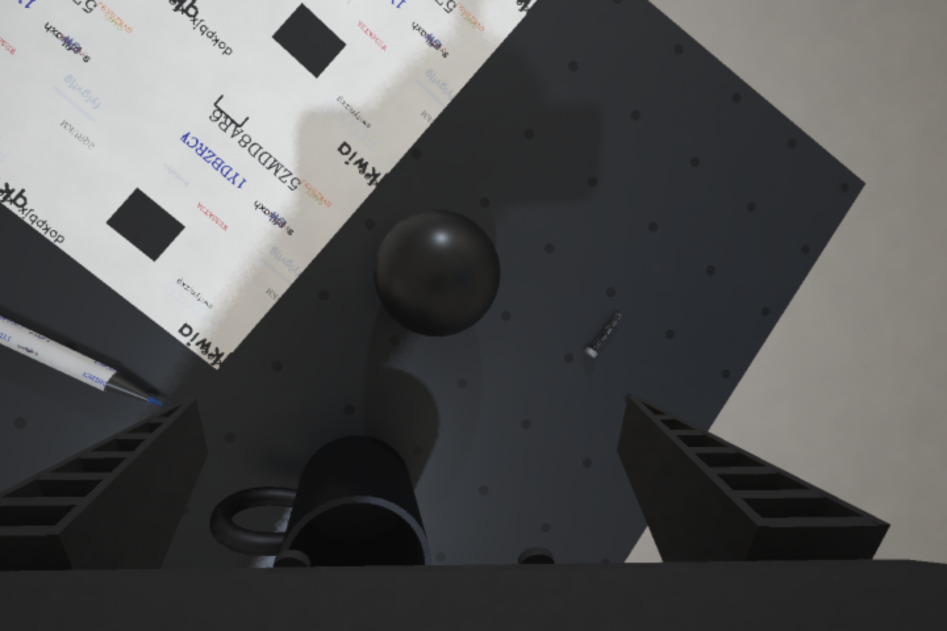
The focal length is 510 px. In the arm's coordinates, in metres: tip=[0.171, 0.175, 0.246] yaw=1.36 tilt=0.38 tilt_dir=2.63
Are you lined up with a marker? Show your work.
Marker: at (25, 341)
Where the gripper would land: (380, 339)
Gap right in the image ~ -0.183 m
Gap up in the image ~ 0.004 m
Image right, in the arm's axes = (cos(yaw), sin(yaw)) = (cos(1.36), sin(1.36)) = (0.209, 0.978)
Image up, in the arm's axes = (-sin(yaw), cos(yaw)) = (-0.978, 0.209)
Move = gap right * image right + gap up * image up = -0.183 * (0.209, 0.978) + 0.004 * (-0.978, 0.209) = (-0.042, -0.178) m
New position = tip + move = (0.171, 0.175) + (-0.042, -0.178) = (0.129, -0.003) m
Length of the move = sqrt((-0.042)**2 + (-0.178)**2) = 0.183 m
Lined up (within 0.02 m)? 0.183 >= 0.02, so no
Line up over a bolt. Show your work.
Bolt: at (603, 337)
Where the gripper would land: (380, 339)
Gap right in the image ~ 0.138 m
Gap up in the image ~ 0.000 m
Image right, in the arm's axes = (cos(yaw), sin(yaw)) = (cos(1.36), sin(1.36)) = (0.209, 0.978)
Image up, in the arm's axes = (-sin(yaw), cos(yaw)) = (-0.978, 0.209)
Move = gap right * image right + gap up * image up = 0.138 * (0.209, 0.978) + 0.000 * (-0.978, 0.209) = (0.029, 0.135) m
New position = tip + move = (0.171, 0.175) + (0.029, 0.135) = (0.200, 0.310) m
Length of the move = sqrt(0.029**2 + 0.135**2) = 0.138 m
Lined up already (within 0.02 m)? 0.138 >= 0.02, so no
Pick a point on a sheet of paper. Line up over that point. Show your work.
Sheet of paper: at (194, 132)
Where the gripper would land: (380, 339)
Gap right in the image ~ -0.100 m
Gap up in the image ~ 0.116 m
Image right, in the arm's axes = (cos(yaw), sin(yaw)) = (cos(1.36), sin(1.36)) = (0.209, 0.978)
Image up, in the arm's axes = (-sin(yaw), cos(yaw)) = (-0.978, 0.209)
Move = gap right * image right + gap up * image up = -0.100 * (0.209, 0.978) + 0.116 * (-0.978, 0.209) = (-0.134, -0.074) m
New position = tip + move = (0.171, 0.175) + (-0.134, -0.074) = (0.037, 0.101) m
Length of the move = sqrt((-0.134)**2 + (-0.074)**2) = 0.153 m
Lined up already (within 0.02 m)? 0.153 >= 0.02, so no
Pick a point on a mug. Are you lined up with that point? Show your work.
Mug: at (341, 526)
Where the gripper would land: (380, 339)
Gap right in the image ~ -0.023 m
Gap up in the image ~ -0.111 m
Image right, in the arm's axes = (cos(yaw), sin(yaw)) = (cos(1.36), sin(1.36)) = (0.209, 0.978)
Image up, in the arm's axes = (-sin(yaw), cos(yaw)) = (-0.978, 0.209)
Move = gap right * image right + gap up * image up = -0.023 * (0.209, 0.978) + (-0.111) * (-0.978, 0.209) = (0.104, -0.046) m
New position = tip + move = (0.171, 0.175) + (0.104, -0.046) = (0.275, 0.129) m
Length of the move = sqrt(0.104**2 + (-0.046)**2) = 0.114 m
Lined up (within 0.02 m)? 0.114 >= 0.02, so no
